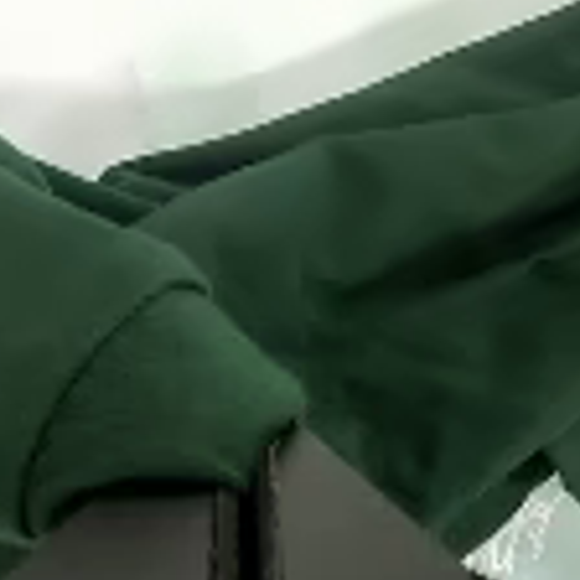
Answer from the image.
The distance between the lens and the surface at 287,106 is 14.4 inches.
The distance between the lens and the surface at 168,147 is 13.6 inches.
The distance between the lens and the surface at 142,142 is 13.5 inches.
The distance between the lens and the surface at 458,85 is 14.9 inches.
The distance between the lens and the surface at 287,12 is 14.0 inches.
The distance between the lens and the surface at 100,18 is 12.8 inches.
